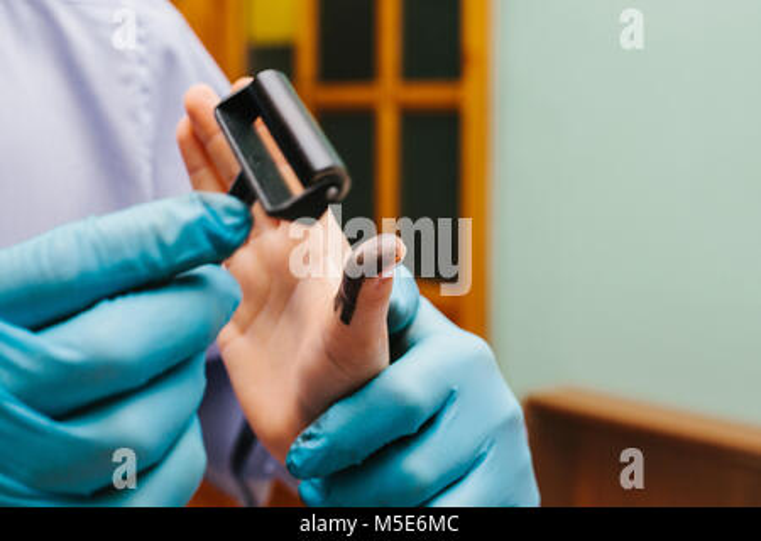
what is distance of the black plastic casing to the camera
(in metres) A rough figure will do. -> The z-distance from the camera to the black plastic casing is 0.43 m.
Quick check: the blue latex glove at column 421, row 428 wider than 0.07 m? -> Yes
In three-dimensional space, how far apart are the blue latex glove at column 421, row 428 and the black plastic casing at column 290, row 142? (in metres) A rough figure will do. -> The blue latex glove at column 421, row 428 and the black plastic casing at column 290, row 142 sit about 0.18 m from each other.
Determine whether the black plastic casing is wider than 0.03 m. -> Yes
